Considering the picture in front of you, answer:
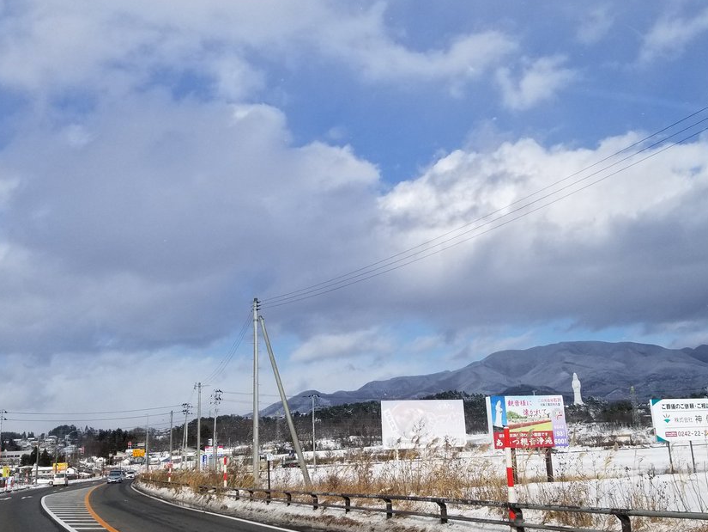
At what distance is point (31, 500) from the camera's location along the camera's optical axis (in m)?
40.5

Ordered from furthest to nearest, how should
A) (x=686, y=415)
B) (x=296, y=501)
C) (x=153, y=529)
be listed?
(x=686, y=415) > (x=296, y=501) > (x=153, y=529)

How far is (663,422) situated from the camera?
30007mm

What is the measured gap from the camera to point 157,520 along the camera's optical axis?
74.5 feet

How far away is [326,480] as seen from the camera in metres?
27.4

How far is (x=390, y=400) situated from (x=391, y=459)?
1598 inches

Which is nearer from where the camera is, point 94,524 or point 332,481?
point 94,524

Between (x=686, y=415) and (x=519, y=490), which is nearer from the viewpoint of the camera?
(x=519, y=490)

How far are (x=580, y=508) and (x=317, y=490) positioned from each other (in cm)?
1416

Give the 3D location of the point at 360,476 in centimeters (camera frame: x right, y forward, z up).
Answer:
(22, 2452, -715)

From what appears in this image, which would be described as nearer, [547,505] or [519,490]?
[547,505]

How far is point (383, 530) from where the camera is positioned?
16.4 meters

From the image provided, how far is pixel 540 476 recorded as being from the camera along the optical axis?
32.2 metres

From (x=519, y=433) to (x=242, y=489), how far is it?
1416 cm

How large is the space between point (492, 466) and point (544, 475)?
12.3 meters

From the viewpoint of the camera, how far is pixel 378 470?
28.2 metres

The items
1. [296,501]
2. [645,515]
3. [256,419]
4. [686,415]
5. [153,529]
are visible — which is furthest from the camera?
[256,419]

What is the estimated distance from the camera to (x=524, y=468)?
31856 millimetres

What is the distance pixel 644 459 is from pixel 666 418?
1582cm

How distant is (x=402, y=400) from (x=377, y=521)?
50019 mm

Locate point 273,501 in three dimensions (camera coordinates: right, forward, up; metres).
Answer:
(-2.88, 26.25, -8.52)

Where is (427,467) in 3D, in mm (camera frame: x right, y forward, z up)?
(2233, 21745, -6082)

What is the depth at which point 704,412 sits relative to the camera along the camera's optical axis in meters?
30.3
